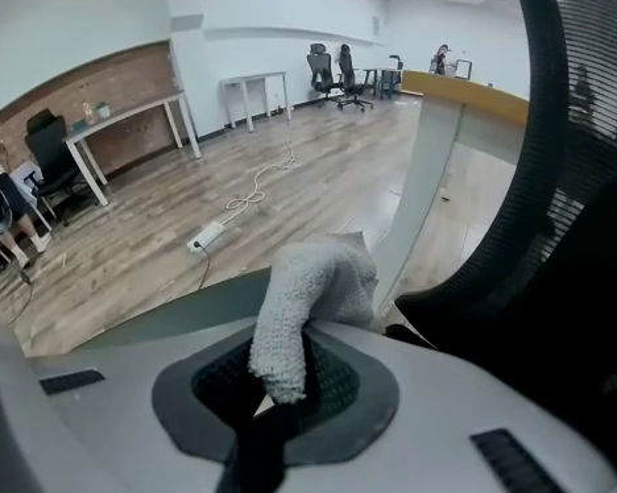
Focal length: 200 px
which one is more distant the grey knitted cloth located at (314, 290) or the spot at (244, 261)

the spot at (244, 261)

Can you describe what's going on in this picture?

A gripper in the foreground is holding a pale, textured piece of fabric in an office-like room. Behind it are desks, black office chairs and a white power strip with its cord trailing across the floor. Part of a seated person can be seen at the left edge.

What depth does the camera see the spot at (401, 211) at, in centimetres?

about 31.0cm

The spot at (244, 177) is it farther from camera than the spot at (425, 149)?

yes

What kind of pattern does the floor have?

The floor has a wood-grain plank pattern.

